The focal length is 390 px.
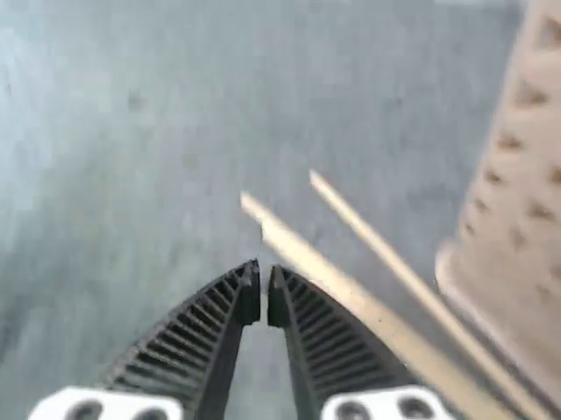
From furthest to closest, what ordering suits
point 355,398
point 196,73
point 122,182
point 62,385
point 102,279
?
1. point 196,73
2. point 122,182
3. point 102,279
4. point 62,385
5. point 355,398

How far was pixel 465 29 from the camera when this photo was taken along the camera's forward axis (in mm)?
306

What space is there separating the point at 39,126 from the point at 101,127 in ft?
0.18

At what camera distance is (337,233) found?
0.724ft

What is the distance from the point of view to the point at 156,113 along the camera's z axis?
299 mm

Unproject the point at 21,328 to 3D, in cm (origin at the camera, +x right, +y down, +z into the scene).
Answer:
(-14.4, 6.3, 21.3)

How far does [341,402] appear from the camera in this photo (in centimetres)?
7.5

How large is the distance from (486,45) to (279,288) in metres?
0.27

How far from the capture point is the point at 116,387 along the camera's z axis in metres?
0.08

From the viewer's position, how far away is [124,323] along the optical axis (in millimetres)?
207

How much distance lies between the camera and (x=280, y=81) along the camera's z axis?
303mm

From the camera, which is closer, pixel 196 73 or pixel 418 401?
pixel 418 401

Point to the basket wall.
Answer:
(517,201)

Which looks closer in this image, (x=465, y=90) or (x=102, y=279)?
(x=102, y=279)

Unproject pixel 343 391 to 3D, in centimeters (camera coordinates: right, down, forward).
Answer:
(1.1, 3.7, 8.2)

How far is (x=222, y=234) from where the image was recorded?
23.0 centimetres

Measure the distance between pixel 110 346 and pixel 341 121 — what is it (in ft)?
0.64

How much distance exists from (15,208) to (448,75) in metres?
0.31
